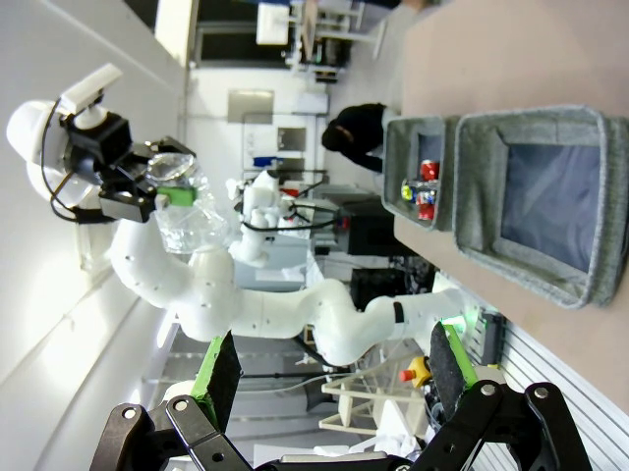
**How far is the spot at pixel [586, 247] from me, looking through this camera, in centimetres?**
36 cm

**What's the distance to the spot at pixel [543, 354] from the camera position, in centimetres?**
59 cm

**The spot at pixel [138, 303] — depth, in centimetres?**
347 cm

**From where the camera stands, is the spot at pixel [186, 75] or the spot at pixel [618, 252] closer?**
The spot at pixel [618, 252]

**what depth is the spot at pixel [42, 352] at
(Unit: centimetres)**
163 cm

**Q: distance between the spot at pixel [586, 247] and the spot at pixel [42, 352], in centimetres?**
239 cm

